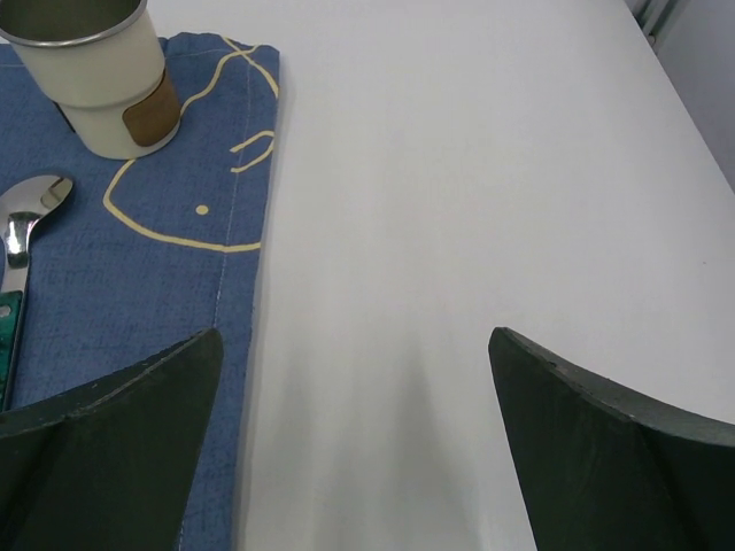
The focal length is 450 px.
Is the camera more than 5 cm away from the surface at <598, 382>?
yep
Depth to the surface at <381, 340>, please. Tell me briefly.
Roughly 22.9 cm.
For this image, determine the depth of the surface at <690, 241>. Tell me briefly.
I'd say 27.7 cm.
